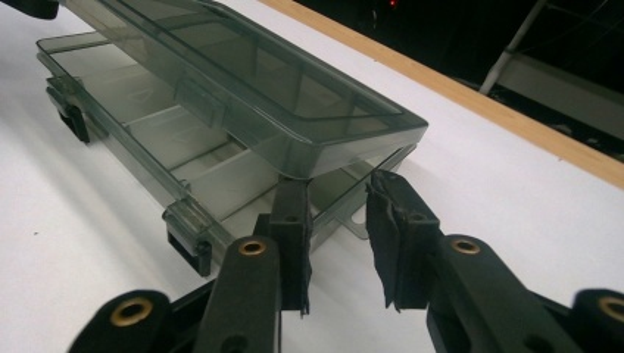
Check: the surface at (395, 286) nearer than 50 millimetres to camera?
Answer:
no
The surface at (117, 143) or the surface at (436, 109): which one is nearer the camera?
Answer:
Going with the surface at (117, 143).
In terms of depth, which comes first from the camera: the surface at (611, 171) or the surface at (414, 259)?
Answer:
It's the surface at (414, 259).
